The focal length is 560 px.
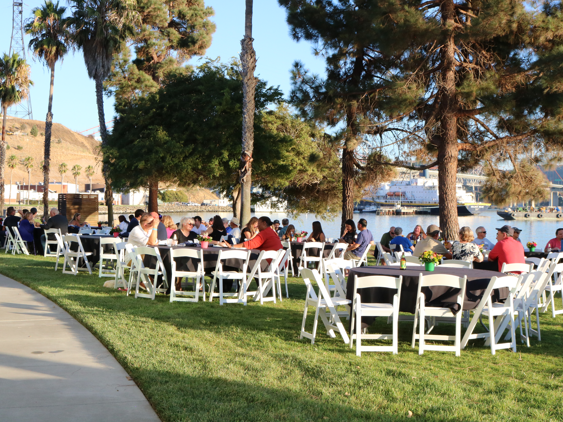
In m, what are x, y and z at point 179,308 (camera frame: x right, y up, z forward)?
(-1.42, -1.36, 7.86)

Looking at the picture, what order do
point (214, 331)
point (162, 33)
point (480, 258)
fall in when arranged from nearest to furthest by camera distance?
point (214, 331)
point (480, 258)
point (162, 33)

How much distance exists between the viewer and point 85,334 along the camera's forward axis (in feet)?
20.3

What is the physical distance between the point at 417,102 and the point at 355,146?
2215 millimetres

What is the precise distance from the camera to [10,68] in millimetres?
34096

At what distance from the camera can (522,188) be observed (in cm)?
1657

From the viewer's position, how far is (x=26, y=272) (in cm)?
1127

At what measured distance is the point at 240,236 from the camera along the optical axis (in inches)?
489

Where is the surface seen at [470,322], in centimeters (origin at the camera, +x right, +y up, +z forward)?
(209, -124, 625)

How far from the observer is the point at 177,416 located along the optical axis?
12.2ft

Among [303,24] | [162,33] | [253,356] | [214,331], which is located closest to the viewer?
[253,356]

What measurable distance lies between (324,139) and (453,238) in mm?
4807

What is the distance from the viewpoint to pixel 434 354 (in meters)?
5.75

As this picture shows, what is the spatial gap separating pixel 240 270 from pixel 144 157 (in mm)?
12306

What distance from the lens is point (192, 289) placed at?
983cm

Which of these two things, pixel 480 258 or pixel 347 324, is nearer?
pixel 347 324

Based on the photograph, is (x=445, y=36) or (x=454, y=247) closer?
(x=454, y=247)

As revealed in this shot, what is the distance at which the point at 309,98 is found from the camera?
53.8 feet

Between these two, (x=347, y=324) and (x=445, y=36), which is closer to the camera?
(x=347, y=324)

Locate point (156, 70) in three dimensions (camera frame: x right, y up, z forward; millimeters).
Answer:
(-5979, 6730, 27005)

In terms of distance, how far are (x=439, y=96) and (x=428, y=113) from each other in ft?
2.71

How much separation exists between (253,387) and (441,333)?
3387mm

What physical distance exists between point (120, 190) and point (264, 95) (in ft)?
22.8
